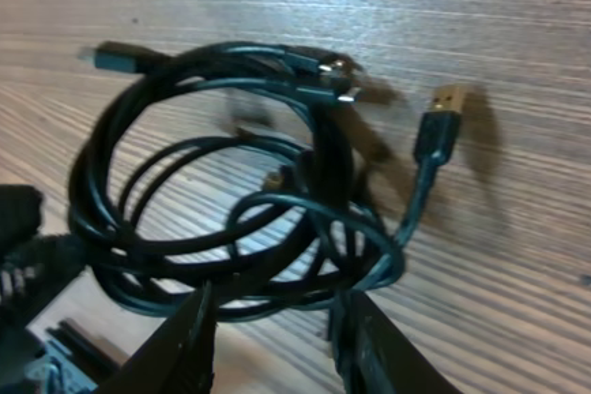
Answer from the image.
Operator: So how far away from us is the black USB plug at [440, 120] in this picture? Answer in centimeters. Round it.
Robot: Roughly 16 centimeters.
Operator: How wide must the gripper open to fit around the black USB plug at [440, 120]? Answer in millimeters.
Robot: 14 millimeters, roughly.
